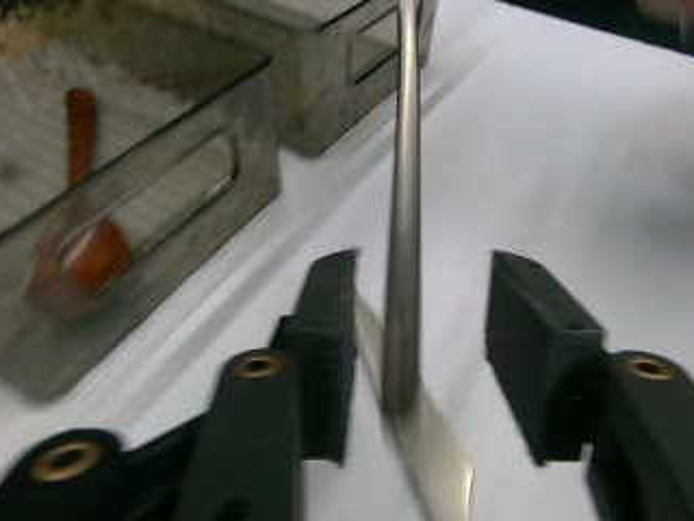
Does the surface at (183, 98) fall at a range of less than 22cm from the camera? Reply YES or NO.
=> NO.
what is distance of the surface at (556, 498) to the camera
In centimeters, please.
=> 16.5cm or so.
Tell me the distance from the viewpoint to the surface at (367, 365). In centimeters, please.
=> Estimated at 19.4cm.
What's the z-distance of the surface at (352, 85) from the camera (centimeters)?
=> Roughly 27.5cm from the viewpoint.
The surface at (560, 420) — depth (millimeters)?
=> That's 75mm.
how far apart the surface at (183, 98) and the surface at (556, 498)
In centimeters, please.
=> They're about 28.8cm apart.
